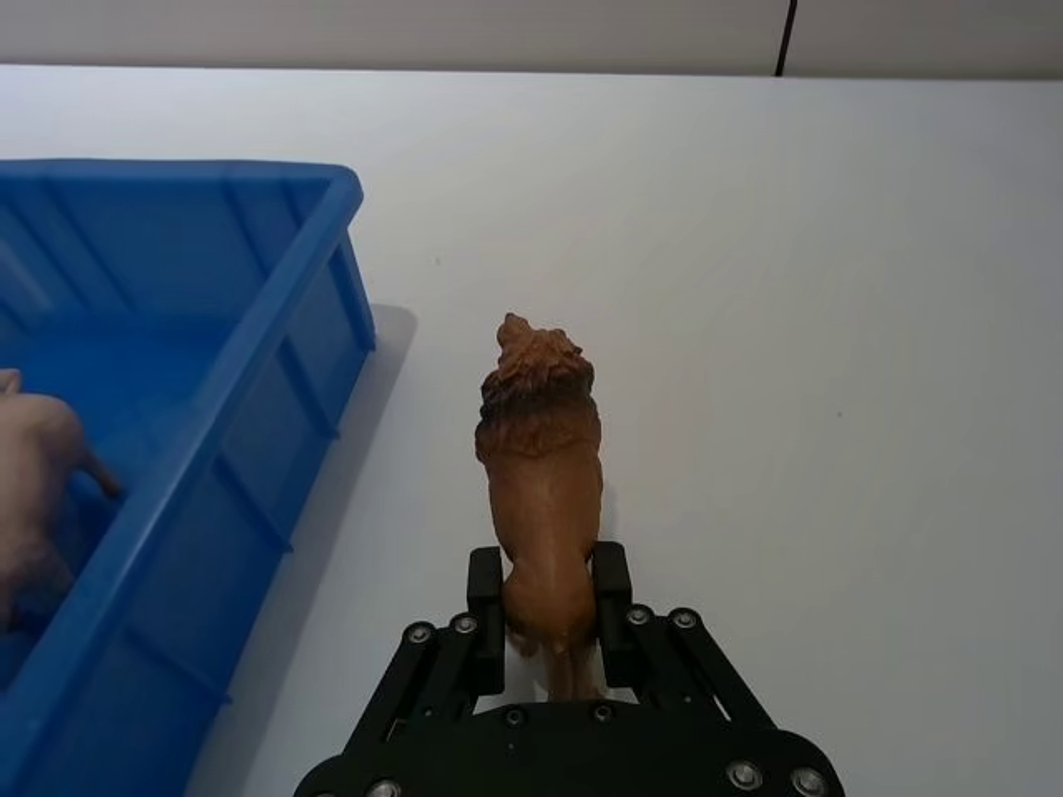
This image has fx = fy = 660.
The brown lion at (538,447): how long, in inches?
Measured along its longest side, the brown lion at (538,447) is about 3.2 inches.
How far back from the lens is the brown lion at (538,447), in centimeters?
The estimated depth of the brown lion at (538,447) from the camera is 16.4 centimeters.
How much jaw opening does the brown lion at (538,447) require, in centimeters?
The width across the brown lion at (538,447) works out to 2.8 centimeters.
